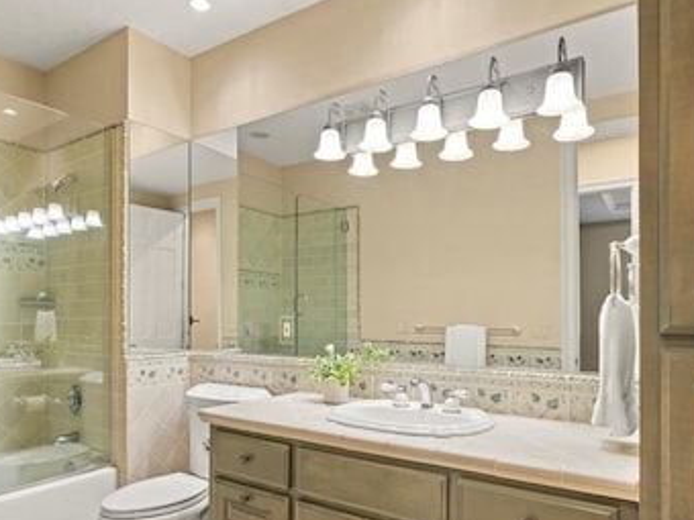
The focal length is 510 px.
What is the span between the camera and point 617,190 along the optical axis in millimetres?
1741

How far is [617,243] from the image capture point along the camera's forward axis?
1.61 metres

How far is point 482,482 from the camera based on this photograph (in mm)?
1299

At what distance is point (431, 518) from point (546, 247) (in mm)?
1056

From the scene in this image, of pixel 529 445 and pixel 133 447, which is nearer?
pixel 529 445

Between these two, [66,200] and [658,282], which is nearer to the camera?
[658,282]

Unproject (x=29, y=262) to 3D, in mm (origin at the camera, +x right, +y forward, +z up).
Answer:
(-1789, 2826, -29)

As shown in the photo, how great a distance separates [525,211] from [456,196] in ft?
0.95

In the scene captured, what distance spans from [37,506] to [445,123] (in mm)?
2500

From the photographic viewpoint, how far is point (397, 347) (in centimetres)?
220

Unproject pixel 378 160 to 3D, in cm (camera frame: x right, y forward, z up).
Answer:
(13, 236, 43)

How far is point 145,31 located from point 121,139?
60 cm

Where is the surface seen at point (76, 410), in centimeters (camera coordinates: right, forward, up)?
(-153, 274, -86)

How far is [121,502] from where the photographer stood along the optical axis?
197 cm

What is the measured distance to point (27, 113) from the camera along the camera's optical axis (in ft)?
9.33

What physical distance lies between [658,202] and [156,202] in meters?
2.52

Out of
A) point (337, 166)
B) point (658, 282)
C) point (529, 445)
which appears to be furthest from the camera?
point (337, 166)

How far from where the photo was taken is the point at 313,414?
5.90ft

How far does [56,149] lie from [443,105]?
215 cm

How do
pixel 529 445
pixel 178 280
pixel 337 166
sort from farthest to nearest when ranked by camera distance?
pixel 178 280
pixel 337 166
pixel 529 445

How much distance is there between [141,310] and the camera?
2.79 meters

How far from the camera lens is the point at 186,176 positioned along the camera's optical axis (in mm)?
2996
